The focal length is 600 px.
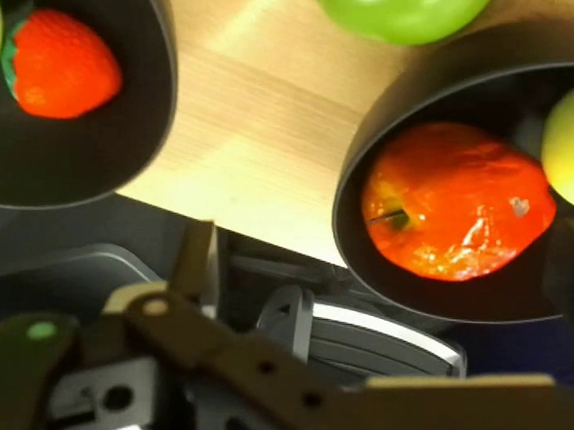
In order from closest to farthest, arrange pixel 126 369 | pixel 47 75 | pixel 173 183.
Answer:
pixel 126 369
pixel 47 75
pixel 173 183

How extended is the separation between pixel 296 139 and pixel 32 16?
0.446ft

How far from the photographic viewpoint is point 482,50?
0.237 metres

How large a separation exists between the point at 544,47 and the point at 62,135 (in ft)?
0.724

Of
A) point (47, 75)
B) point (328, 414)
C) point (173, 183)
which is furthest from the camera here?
point (173, 183)

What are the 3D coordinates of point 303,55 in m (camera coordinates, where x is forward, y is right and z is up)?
(0.278, 0.007, 0.074)

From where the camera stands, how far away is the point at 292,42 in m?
0.274

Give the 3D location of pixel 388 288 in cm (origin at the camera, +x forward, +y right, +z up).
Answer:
(30.4, 5.1, -3.7)

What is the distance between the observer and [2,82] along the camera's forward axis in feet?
0.984

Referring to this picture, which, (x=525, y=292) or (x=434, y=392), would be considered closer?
(x=434, y=392)

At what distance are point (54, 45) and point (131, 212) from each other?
72.0 centimetres

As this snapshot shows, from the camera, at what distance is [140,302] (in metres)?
0.114

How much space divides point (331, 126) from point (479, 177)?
7.8 centimetres

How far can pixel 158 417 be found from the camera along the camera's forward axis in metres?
0.109

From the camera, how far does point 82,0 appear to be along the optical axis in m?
0.272

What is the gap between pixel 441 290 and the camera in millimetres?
316

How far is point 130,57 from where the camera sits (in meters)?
0.284

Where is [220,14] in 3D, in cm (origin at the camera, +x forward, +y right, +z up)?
(26.8, -2.9, 8.9)

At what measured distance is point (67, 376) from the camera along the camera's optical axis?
0.098m

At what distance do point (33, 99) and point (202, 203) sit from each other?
0.385ft

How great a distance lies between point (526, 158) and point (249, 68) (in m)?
0.137

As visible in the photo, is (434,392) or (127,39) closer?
(434,392)

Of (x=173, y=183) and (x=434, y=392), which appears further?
(x=173, y=183)
